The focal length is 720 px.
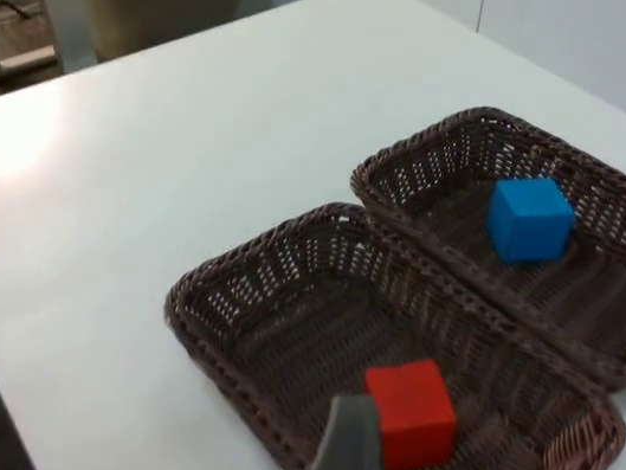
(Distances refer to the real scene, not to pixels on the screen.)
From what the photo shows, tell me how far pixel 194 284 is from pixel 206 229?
0.140 metres

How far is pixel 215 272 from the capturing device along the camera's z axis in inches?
21.62

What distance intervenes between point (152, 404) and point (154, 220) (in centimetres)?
20.7

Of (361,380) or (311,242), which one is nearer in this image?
(361,380)

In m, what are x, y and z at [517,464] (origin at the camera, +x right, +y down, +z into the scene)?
(0.137, 0.154, 0.485)

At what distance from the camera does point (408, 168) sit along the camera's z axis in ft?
2.139

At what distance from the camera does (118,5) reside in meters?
1.235

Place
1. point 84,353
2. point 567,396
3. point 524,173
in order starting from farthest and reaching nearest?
point 524,173 → point 84,353 → point 567,396

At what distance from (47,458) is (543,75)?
2.248 feet

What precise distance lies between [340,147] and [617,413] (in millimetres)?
408

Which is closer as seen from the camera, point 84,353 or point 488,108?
point 84,353

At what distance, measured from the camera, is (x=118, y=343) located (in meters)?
0.574

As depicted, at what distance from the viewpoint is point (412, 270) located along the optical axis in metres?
0.558

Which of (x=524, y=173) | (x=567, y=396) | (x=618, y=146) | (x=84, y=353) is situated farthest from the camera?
(x=618, y=146)

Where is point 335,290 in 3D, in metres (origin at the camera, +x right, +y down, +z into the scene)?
(0.019, 0.046, 0.599)

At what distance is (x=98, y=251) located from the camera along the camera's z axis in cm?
65.2

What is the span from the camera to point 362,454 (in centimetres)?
9.3

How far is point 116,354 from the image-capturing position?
566mm

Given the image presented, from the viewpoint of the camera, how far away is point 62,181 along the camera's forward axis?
72.6 cm

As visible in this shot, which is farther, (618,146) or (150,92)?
(150,92)

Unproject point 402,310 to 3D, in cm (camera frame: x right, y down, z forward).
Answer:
(7.1, 6.0, 57.1)

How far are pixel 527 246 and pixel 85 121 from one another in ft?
1.617

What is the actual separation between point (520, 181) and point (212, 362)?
0.995 feet
